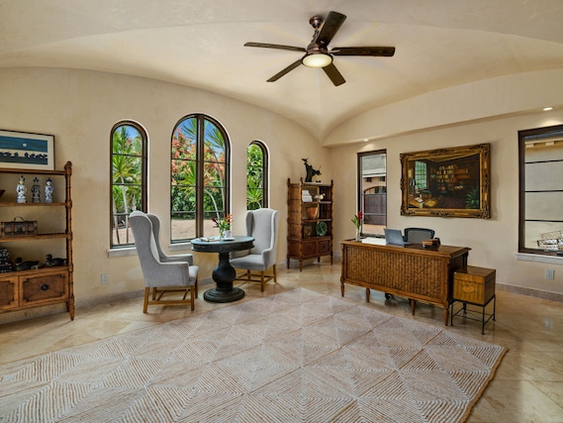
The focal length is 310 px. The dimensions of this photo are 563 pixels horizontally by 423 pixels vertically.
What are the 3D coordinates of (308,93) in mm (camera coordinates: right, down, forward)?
(427, -1861, 4934)

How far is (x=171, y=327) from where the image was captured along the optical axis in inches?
130

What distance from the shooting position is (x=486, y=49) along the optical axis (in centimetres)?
336

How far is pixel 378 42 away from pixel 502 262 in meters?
3.59

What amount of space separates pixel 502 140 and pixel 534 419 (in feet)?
12.7

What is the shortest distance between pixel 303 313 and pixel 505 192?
136 inches

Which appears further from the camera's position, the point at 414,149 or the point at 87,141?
the point at 414,149

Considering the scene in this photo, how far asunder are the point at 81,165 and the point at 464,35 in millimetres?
4522

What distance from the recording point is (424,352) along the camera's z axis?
2677 millimetres

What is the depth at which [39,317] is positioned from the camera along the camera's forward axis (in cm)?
363

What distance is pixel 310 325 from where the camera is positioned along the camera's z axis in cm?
329

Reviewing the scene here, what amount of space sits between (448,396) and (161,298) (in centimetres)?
344

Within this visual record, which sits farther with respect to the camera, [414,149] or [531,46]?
[414,149]

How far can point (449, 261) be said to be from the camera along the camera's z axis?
124 inches

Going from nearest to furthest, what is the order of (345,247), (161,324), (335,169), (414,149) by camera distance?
(161,324), (345,247), (414,149), (335,169)

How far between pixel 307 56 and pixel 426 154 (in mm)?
3199

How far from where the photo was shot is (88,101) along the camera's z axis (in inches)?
154

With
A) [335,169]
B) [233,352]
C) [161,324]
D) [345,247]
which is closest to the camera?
[233,352]

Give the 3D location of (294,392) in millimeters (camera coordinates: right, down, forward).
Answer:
(91, 1250, 2156)

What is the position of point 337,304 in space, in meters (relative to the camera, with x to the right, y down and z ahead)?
(0.71, 1.17, 3.92)

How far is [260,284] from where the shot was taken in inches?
184

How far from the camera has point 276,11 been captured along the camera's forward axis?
261 centimetres

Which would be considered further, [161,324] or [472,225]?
[472,225]
